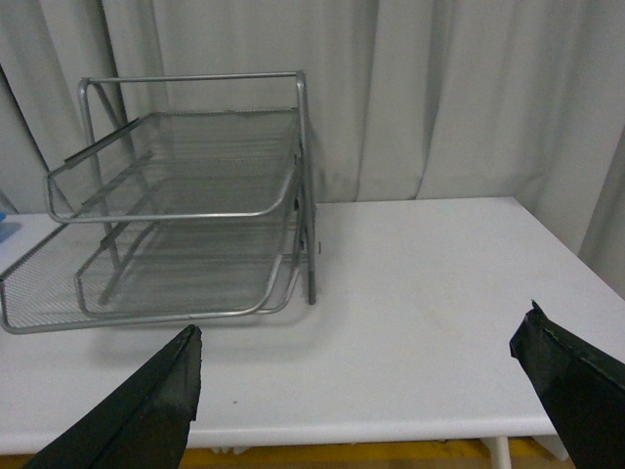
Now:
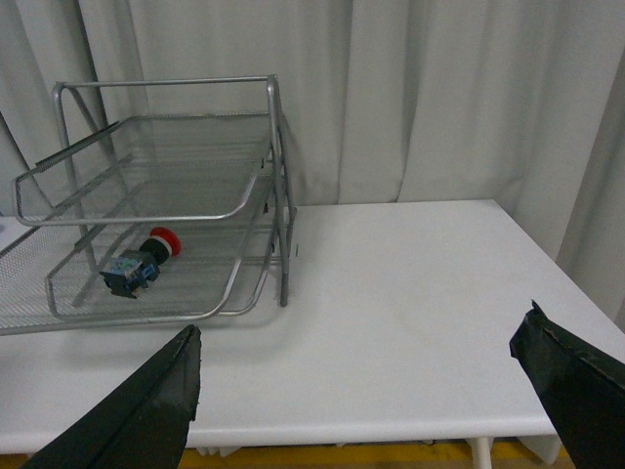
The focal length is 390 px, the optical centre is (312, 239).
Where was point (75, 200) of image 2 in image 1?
[100, 198]
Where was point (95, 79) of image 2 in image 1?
[116, 75]
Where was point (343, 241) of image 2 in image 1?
[365, 239]
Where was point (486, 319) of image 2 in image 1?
[516, 317]
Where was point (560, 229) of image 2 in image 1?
[582, 226]
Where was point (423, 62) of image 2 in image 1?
[447, 57]
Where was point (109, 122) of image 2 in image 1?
[129, 118]
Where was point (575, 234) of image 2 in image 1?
[596, 232]
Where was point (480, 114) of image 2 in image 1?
[504, 111]
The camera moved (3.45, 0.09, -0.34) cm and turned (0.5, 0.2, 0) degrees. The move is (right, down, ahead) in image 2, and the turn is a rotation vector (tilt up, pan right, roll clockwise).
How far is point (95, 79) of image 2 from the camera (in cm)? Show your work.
Match in image 1: (116, 75)
Lens distortion: small
Corrected for the turn = (116, 75) rotated by (-0.5, -0.2, 0) degrees = (115, 79)
Disparity in x = 115 - 95 = 20 px
Pixels from centre = 115 - 312 = -197 px
Depth = (focal length · move right - pixels from centre · move ahead) / disparity = (390 · 3.45 - (-197) · (-0.34)) / 20 = (1345.5 - 66.98) / 20 = 1278.52 / 20 = 63.9 cm
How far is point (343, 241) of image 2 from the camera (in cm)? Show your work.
Match in image 1: (365, 239)
Lens distortion: small
Corrected for the turn = (365, 239) rotated by (-0.5, -0.2, 0) degrees = (364, 242)
Disparity in x = 364 - 343 = 21 px
Pixels from centre = 364 - 312 = 52 px
Depth = (focal length · move right - pixels from centre · move ahead) / disparity = (390 · 3.45 - 52 · (-0.34)) / 21 = (1345.5 - (-17.68)) / 21 = 1363.18 / 21 = 64.9 cm
